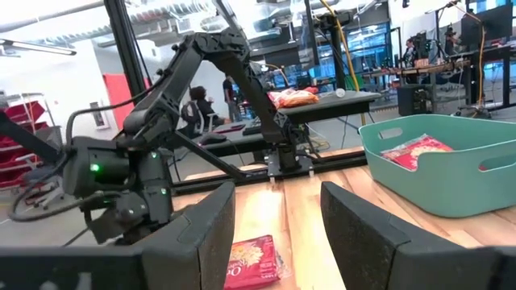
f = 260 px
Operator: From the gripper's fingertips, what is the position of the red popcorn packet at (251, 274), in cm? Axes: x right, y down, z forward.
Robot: [-1.6, 16.5, 26.2]
